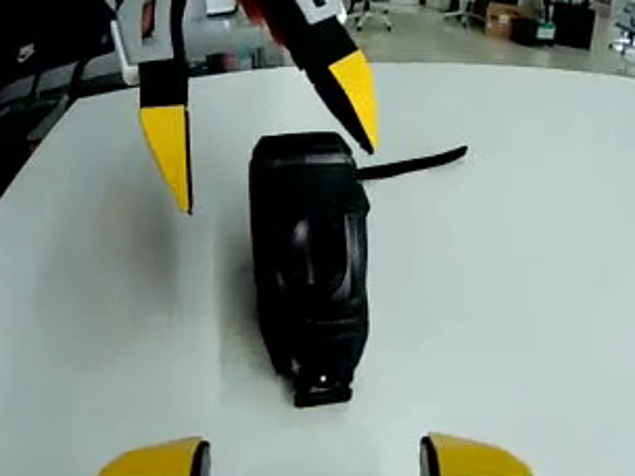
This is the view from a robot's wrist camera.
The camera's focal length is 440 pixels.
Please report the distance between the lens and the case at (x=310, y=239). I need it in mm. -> 158
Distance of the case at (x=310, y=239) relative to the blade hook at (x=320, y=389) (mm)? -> 61
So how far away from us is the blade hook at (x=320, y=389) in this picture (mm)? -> 169
